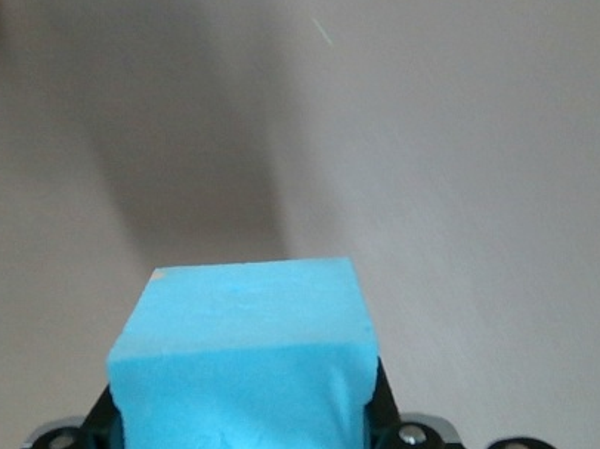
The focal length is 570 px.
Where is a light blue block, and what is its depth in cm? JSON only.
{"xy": [243, 364], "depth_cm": 12.3}
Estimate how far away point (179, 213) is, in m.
0.273
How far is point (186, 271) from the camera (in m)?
0.173
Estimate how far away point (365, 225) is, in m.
0.274
